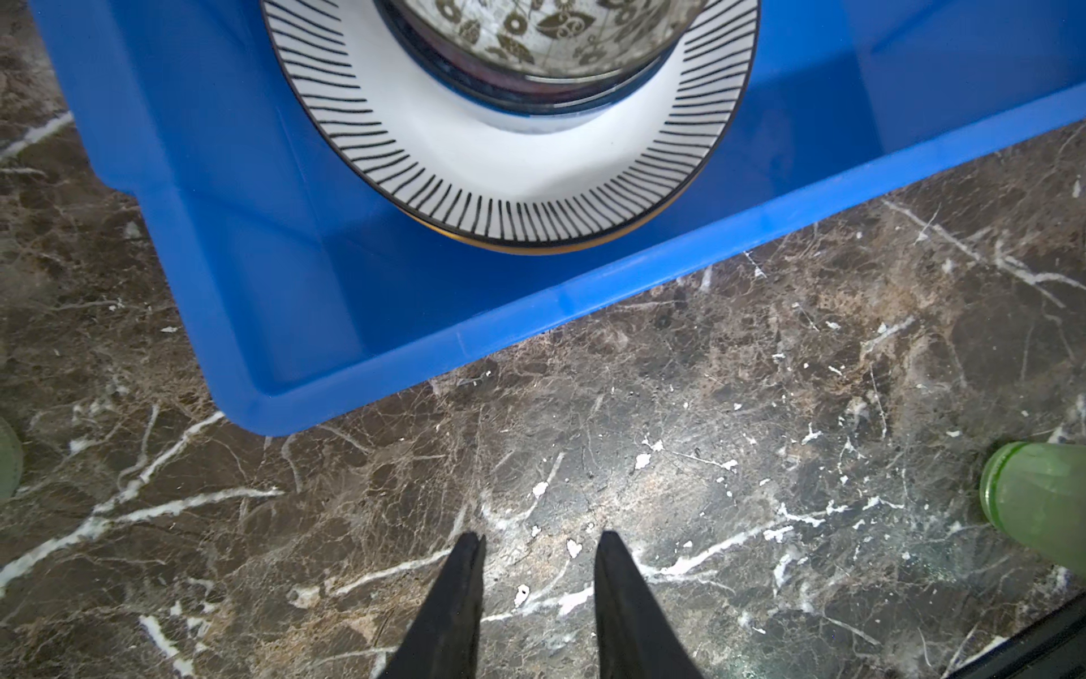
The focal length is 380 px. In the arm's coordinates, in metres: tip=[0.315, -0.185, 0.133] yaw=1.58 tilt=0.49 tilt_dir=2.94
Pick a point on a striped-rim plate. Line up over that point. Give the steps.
Striped-rim plate: pixel (528, 171)
Where the gripper would land: (509, 438)
Error right in the picture ≈ 0.007 m
Error up in the picture ≈ 0.127 m
Picture right, in the arm's axes = (cos(yaw), sin(yaw)) = (cos(1.58), sin(1.58)) = (-0.009, 1.000)
Picture up, in the arm's axes = (-sin(yaw), cos(yaw)) = (-1.000, -0.009)
Move = error right × picture right + error up × picture up = 0.007 × (-0.009, 1.000) + 0.127 × (-1.000, -0.009) = (-0.127, 0.006) m
New position = tip + move = (0.315, -0.185) + (-0.127, 0.006) = (0.188, -0.179) m
Distance to move = √((-0.127)² + 0.006²) = 0.127 m
Lined up before moving (within 0.02 m)? 0.127 ≥ 0.02, so no
